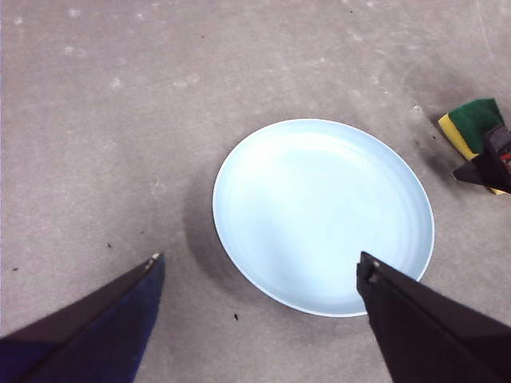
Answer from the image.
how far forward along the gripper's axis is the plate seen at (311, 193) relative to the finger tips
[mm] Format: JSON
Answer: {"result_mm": 219}
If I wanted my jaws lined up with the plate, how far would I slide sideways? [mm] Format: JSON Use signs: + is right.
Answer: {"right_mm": 50}
